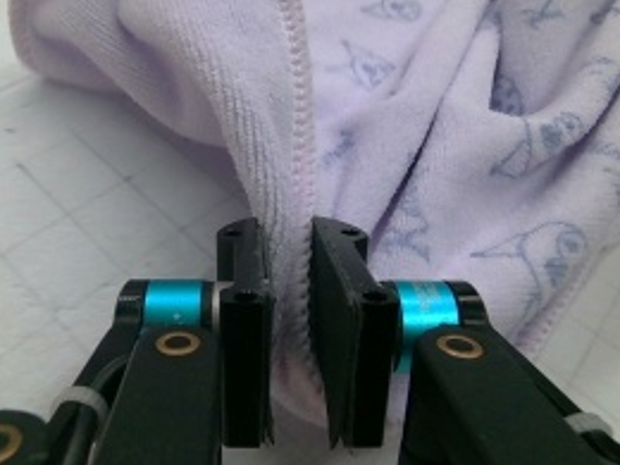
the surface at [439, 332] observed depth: 7.5 centimetres
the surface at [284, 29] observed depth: 10.4 centimetres
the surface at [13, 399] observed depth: 10.0 centimetres
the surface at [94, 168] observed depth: 14.3 centimetres
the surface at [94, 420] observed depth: 6.0 centimetres
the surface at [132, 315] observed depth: 7.8 centimetres
